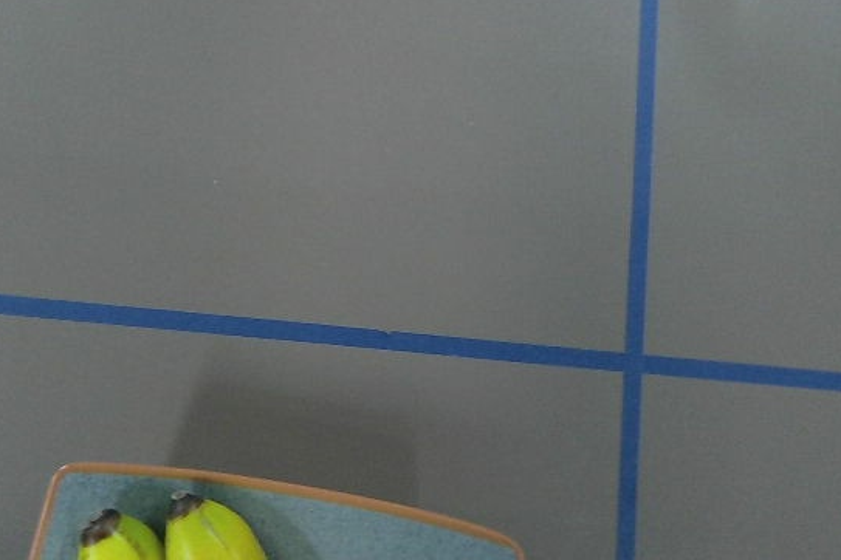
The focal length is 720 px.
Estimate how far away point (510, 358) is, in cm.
38.7
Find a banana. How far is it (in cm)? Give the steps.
Position in the image: (205, 529)
Opposite edges: (166, 525), (248, 525)
Span in pixels = 248 − 166 = 82 px
Real span ≈ 3.5 cm
Distance from the camera = focal length × real span ÷ span in pixels = 720 × 3.5 ÷ 82 = 30.7 cm
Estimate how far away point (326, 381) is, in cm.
38.1
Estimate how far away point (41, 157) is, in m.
0.392
